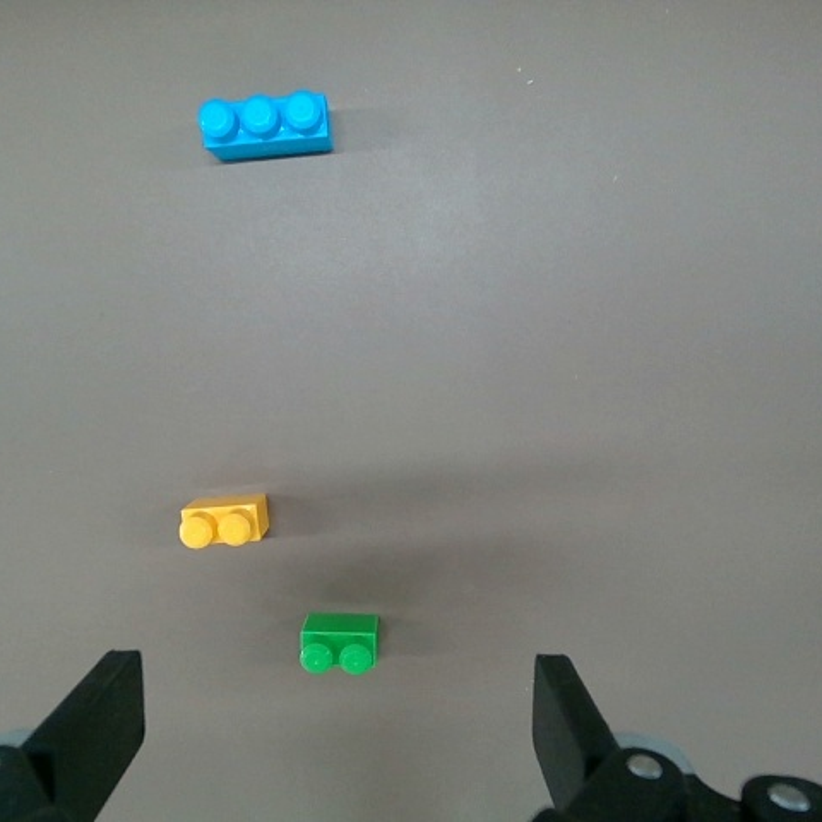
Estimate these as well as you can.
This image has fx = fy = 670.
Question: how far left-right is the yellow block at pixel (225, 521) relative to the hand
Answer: 11.5 cm left

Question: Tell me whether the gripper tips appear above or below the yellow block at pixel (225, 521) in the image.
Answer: below

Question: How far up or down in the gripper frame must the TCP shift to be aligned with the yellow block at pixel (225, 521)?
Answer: 5.0 cm down

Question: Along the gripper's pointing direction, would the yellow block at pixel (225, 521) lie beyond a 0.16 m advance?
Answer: yes

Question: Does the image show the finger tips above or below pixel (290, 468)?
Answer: below

